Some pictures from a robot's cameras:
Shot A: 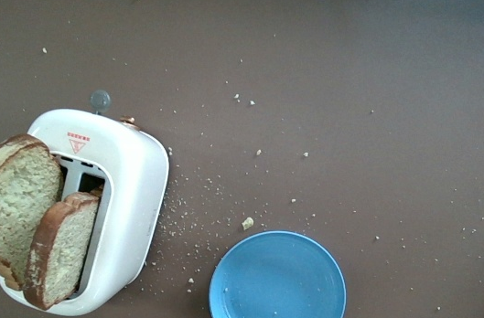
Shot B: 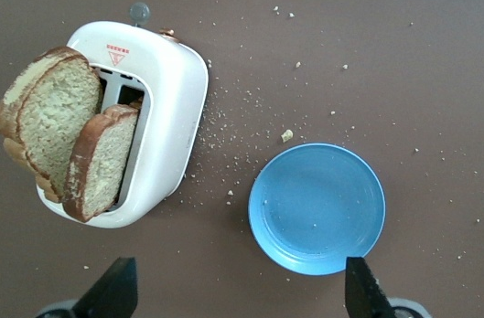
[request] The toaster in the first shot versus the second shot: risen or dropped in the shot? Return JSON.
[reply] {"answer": "dropped"}
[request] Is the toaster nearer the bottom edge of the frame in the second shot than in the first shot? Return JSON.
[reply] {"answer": "no"}
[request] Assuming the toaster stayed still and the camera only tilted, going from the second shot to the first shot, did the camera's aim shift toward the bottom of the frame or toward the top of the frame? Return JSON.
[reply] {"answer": "toward the top of the frame"}
